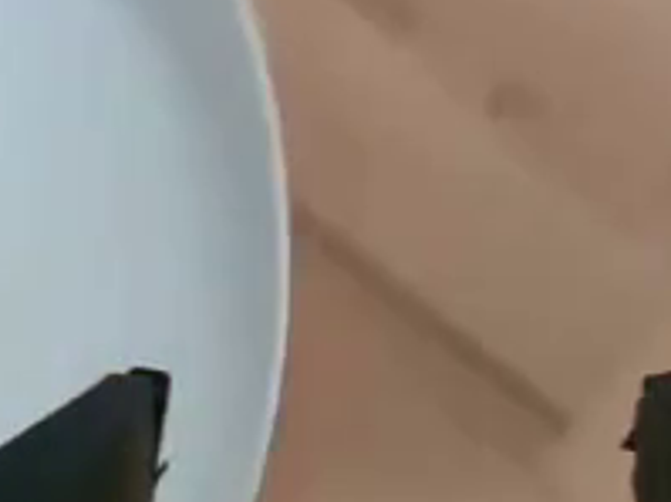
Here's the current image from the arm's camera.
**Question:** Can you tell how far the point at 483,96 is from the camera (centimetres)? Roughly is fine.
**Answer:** Roughly 20 centimetres from the viewpoint.

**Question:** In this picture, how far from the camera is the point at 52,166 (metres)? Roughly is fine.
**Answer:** Close to 0.22 metres.

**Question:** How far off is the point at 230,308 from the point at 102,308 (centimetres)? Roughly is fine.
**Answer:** roughly 3 centimetres

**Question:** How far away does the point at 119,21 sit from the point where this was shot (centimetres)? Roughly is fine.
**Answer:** It's about 22 centimetres away.

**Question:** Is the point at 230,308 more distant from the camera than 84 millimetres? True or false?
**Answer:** true

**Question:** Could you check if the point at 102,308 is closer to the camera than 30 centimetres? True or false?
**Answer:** true

